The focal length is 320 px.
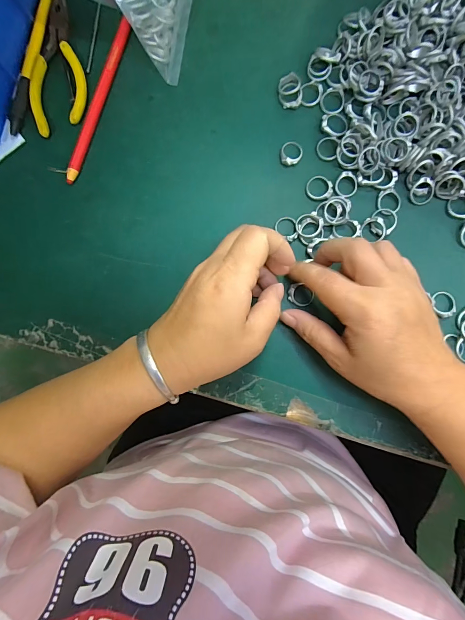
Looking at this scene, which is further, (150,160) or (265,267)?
(150,160)

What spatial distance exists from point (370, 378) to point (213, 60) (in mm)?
298

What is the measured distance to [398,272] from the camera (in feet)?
0.727

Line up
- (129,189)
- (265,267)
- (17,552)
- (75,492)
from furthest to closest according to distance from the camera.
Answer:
(129,189) > (265,267) > (75,492) > (17,552)

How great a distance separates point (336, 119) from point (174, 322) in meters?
0.228

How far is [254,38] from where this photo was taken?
0.925 feet

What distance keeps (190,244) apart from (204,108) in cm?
12.2

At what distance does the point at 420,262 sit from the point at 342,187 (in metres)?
0.092

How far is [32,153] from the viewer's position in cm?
27.6

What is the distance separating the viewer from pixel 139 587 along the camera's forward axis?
12.5 cm

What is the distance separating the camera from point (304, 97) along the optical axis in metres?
0.277

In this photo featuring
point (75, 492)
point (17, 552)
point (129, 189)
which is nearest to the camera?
point (17, 552)

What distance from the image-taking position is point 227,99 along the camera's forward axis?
0.918 ft

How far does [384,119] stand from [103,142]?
24.5 cm

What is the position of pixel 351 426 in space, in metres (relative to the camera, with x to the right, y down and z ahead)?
(0.098, 0.095, 0.261)

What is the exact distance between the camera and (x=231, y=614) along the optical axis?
0.145 metres

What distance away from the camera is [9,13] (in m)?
0.257

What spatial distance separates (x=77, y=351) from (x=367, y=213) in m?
0.272

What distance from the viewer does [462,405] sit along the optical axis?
200 mm

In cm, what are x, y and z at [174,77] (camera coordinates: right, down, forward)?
(-5.1, -20.4, 27.9)

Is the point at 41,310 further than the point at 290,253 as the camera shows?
Yes

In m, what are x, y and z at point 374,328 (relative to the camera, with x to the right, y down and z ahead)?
(0.090, 0.012, 0.203)

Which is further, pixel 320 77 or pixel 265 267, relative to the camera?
pixel 320 77
